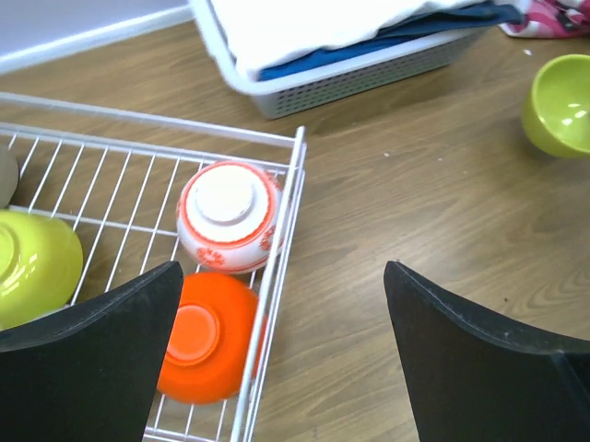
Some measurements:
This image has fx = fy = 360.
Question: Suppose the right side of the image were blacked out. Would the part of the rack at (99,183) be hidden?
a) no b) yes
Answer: a) no

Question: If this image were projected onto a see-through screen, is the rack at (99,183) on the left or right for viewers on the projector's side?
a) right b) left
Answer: b) left

